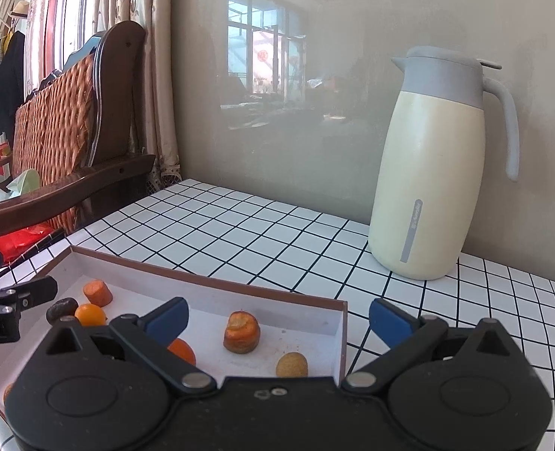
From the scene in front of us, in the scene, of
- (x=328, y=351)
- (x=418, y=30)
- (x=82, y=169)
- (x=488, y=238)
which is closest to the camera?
(x=328, y=351)

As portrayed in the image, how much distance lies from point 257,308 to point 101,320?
0.511 feet

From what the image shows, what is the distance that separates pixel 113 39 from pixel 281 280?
60.5 cm

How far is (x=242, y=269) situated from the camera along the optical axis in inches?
13.18

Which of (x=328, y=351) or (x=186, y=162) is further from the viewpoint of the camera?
(x=186, y=162)

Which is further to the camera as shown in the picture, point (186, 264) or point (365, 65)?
point (365, 65)

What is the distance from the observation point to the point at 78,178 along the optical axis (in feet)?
1.461

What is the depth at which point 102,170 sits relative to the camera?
48.1 cm

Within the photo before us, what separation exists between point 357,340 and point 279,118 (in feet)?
1.295

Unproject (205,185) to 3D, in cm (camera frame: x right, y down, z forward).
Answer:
(-15.5, -8.7, 58.5)

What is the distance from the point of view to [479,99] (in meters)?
0.220

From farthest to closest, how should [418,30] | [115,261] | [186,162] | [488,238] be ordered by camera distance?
1. [186,162]
2. [488,238]
3. [418,30]
4. [115,261]

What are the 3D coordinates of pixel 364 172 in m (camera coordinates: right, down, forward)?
(0.143, -0.087, 0.440)

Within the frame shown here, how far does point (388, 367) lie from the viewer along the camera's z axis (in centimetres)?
6.0

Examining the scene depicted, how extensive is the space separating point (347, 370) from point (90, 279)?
313mm

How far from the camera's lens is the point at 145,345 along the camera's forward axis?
0.220 feet

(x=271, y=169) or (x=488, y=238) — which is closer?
(x=488, y=238)

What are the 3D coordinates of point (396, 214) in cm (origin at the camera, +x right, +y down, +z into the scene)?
(13.4, -1.3, 29.9)

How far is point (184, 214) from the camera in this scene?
0.464 metres

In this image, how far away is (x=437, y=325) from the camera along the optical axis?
0.078 meters

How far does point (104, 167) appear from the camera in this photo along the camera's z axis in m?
0.492

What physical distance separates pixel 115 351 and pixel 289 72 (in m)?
0.481

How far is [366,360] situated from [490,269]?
264mm
